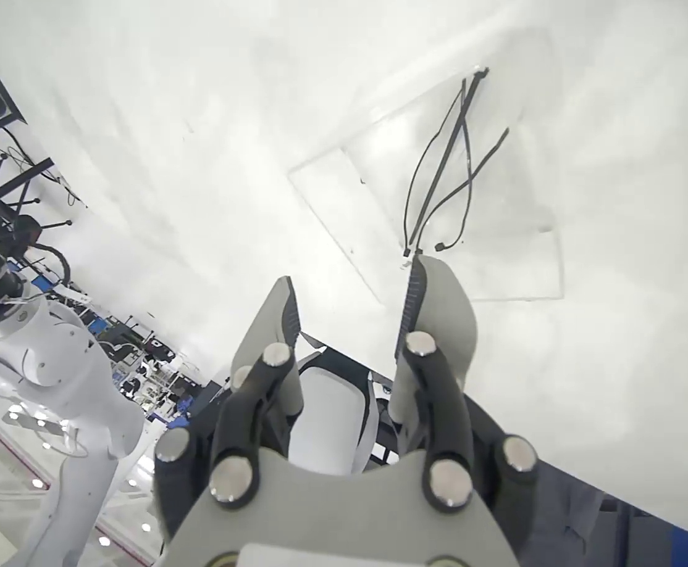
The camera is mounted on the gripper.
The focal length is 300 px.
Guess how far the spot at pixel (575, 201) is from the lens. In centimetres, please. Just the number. 12.2
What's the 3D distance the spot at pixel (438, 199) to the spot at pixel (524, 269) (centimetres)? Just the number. 6.0
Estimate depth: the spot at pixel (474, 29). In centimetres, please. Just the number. 9.7
